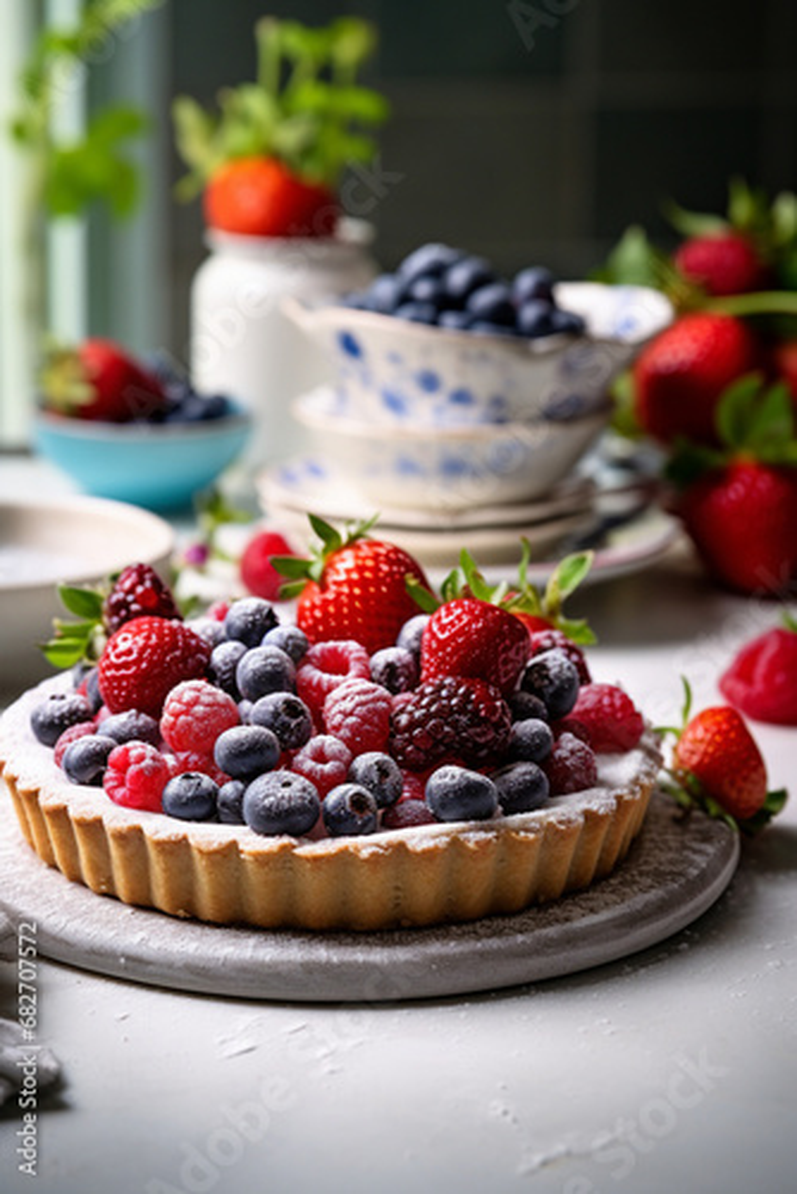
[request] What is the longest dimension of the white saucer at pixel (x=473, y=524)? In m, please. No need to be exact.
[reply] Approximately 0.2m.
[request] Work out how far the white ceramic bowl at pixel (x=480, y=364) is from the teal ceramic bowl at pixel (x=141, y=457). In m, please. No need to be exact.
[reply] About 0.2m, straight-line.
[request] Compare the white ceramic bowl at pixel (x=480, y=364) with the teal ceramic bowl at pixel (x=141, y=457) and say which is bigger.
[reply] The white ceramic bowl, in real size.
